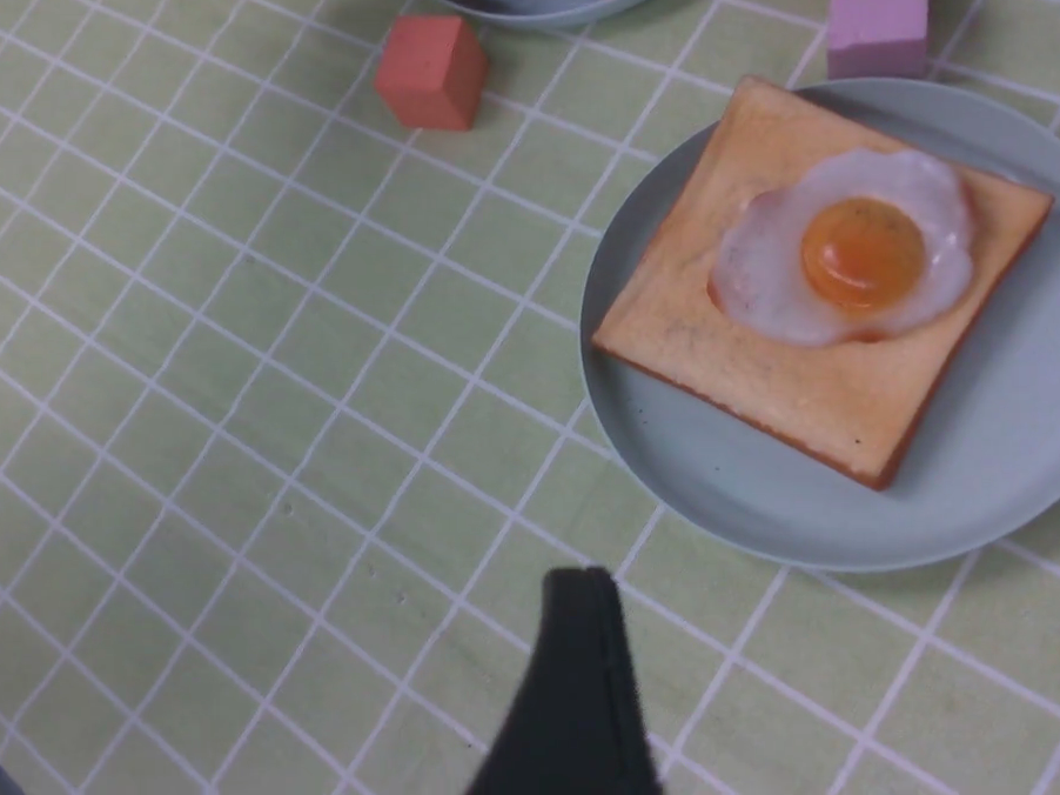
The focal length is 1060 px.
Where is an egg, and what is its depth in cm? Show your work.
Position in the image: (843, 258)
Edge pixels: (829, 158), (851, 338)
Apparent span = √((851 − 829)² + (338 − 158)²) = 181 px
Physical span ≈ 6.7 cm
Distance = focal length × physical span ÷ apparent span = 1060 × 6.7 ÷ 181 = 39.2 cm
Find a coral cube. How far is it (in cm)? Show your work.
Position in the image: (430, 75)
Edge pixels: (427, 127), (434, 17)
Apparent span = √((434 − 427)² + (127 − 17)²) = 110 px
Physical span ≈ 4.8 cm
Distance = focal length × physical span ÷ apparent span = 1060 × 4.8 ÷ 110 = 46.3 cm
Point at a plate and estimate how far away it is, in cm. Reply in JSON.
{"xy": [1035, 393], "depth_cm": 35.9}
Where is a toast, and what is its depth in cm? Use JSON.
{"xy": [837, 399], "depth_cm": 36.6}
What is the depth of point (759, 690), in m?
0.36
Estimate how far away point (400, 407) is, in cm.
45.6
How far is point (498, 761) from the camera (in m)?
0.09
